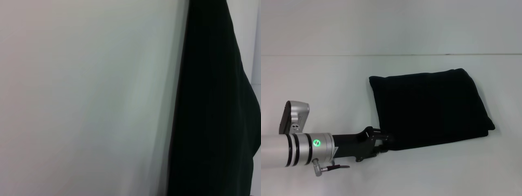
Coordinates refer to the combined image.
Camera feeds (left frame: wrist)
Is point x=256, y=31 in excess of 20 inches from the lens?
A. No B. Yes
B

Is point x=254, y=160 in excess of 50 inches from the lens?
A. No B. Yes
A

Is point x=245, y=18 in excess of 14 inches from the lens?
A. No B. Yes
B

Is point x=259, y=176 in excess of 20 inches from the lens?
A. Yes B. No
A

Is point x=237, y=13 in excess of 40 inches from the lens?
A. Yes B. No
B

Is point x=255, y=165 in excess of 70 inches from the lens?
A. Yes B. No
B

